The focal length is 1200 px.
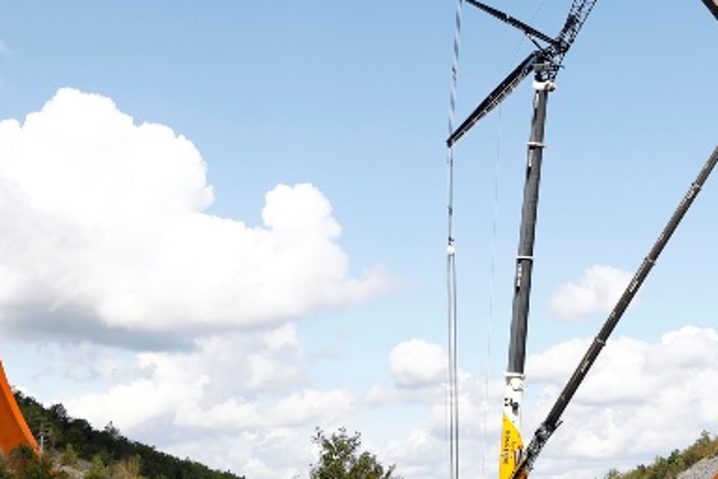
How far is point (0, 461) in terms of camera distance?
61690 mm

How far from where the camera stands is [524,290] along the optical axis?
74.9 meters

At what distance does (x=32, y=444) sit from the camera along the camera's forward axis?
6483cm

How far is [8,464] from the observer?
6280 centimetres

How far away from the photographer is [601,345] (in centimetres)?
6854

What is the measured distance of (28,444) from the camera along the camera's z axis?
64.6 m

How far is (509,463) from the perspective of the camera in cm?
7076

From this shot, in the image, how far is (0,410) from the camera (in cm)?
6290

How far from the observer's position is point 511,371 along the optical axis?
73.4m
